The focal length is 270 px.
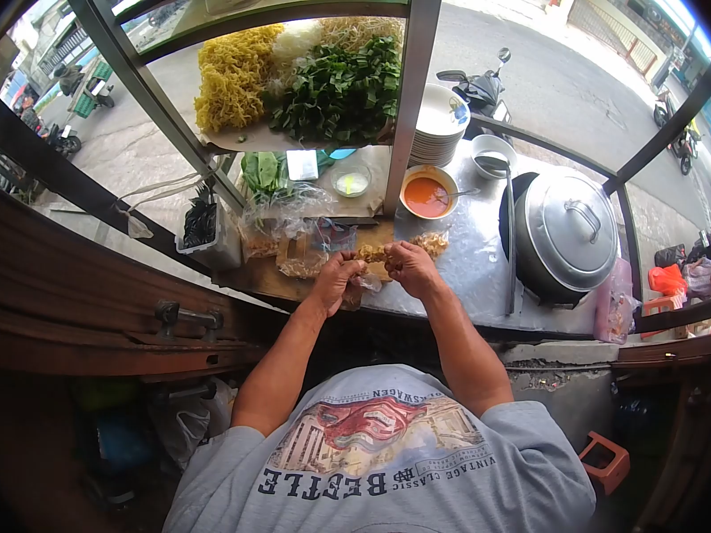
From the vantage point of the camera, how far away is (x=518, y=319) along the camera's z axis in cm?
59.9

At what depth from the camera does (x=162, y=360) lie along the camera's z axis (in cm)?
28.8

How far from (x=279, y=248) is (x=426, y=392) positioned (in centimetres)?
46.3

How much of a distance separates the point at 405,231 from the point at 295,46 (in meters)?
0.500

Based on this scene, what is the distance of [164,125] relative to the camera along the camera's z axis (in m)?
0.307

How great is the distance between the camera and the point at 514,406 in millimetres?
297

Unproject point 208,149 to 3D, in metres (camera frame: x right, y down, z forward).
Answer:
(-0.272, -0.217, 0.421)

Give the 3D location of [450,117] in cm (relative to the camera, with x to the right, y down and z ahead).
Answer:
(23.5, -36.4, 57.1)

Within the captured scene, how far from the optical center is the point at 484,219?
0.671 metres

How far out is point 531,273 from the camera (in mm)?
587

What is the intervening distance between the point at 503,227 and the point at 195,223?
73.3cm

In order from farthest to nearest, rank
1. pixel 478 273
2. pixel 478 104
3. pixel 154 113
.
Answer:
pixel 478 104 → pixel 478 273 → pixel 154 113

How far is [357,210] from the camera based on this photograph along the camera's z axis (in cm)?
66.1

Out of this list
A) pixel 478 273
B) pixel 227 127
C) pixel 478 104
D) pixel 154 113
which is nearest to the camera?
pixel 154 113

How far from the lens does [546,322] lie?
1.941 feet

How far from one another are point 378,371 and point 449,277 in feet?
0.969

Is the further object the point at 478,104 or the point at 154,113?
the point at 478,104

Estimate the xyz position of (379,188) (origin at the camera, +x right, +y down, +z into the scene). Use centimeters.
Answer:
(6.0, -19.3, 66.2)

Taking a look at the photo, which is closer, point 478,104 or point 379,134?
point 379,134

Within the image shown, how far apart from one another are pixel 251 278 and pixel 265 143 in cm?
35.0

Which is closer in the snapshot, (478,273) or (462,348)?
(462,348)

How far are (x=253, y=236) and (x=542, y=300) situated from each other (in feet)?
2.538

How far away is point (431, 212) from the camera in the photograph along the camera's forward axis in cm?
64.6
